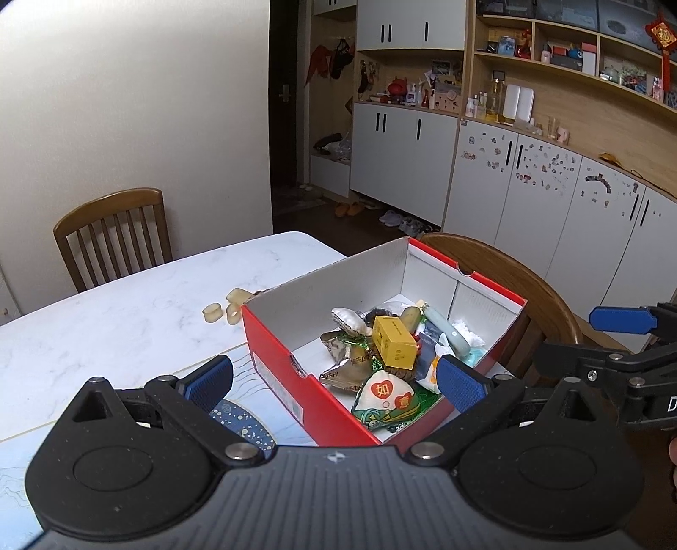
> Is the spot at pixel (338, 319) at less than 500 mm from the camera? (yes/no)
Yes
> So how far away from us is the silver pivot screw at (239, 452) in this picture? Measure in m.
Approximately 0.059 m
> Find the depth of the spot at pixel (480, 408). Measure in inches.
Approximately 3.0 in
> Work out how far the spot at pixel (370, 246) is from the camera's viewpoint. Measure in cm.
Approximately 232.3 cm
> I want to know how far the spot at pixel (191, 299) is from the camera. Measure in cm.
Approximately 50.8 cm
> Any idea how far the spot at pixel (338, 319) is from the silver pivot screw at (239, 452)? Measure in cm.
Approximately 32.0 cm
